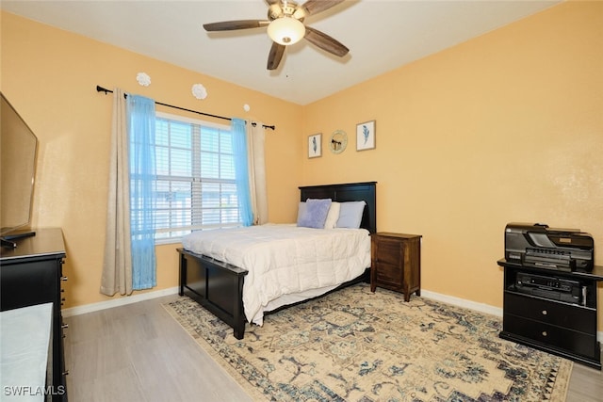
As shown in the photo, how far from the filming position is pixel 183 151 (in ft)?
11.4

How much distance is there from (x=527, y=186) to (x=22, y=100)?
477 centimetres

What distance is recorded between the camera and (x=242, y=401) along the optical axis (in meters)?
1.54

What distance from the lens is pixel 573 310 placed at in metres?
1.91

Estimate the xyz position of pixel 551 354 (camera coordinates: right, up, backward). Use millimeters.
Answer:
(1843, -1132, -1962)

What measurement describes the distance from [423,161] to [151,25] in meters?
3.27

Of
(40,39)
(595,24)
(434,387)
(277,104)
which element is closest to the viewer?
(434,387)

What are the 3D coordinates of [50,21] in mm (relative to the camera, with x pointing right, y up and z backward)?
(-2413, 1729, -2559)

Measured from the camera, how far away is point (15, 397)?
731 millimetres

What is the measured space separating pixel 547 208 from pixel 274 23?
108 inches

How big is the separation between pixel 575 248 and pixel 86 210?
171 inches

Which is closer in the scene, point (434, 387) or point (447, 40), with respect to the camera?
point (434, 387)

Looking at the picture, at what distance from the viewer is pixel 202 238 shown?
2877 mm

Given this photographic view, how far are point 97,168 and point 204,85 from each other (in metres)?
1.71

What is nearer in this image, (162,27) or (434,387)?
(434,387)

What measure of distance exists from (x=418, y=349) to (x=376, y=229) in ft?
5.75

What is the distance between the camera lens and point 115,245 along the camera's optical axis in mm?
2834

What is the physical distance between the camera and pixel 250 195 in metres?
3.89

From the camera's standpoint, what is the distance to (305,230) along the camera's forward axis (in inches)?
132

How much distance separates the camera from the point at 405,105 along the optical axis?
11.1ft

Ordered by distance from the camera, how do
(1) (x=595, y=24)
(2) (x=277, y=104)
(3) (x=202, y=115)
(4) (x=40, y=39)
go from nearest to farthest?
(1) (x=595, y=24), (4) (x=40, y=39), (3) (x=202, y=115), (2) (x=277, y=104)

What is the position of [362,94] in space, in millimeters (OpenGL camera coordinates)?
(888, 1555, -3889)
